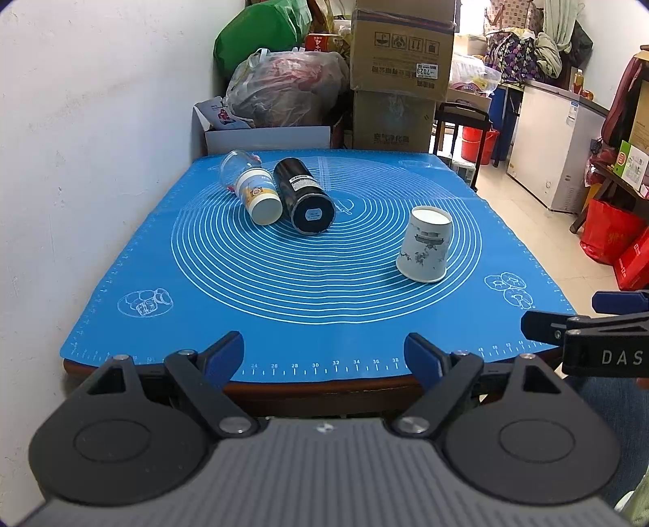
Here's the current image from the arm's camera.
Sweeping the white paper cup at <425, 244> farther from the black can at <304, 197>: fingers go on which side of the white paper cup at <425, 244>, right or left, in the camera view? left
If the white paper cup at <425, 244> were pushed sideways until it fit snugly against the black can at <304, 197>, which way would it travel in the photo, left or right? left
